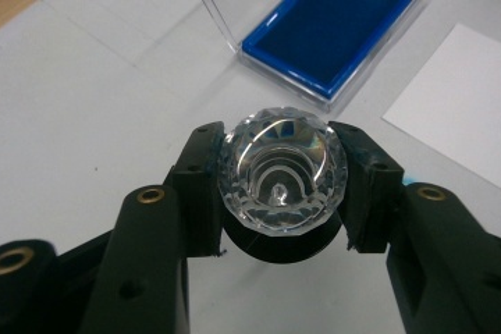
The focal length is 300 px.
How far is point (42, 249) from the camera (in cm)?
6.1
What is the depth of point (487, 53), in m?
0.221
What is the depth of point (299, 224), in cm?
9.2
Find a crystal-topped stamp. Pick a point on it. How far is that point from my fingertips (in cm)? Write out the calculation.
Where the fingertips would meet: pixel (273, 154), depth ≈ 10.8 cm
Crystal-topped stamp: pixel (283, 176), depth ≈ 9.8 cm
Forward = object depth − fingertip depth = 9.8 − 10.8 = -1.0 cm
Right of the fingertips ≈ 0.3 cm
Down from the fingertips ≈ 0.7 cm
Total distance = √(forward² + right² + down²) = √((-1.0)² + 0.3² + 0.7²) = 1.3 cm
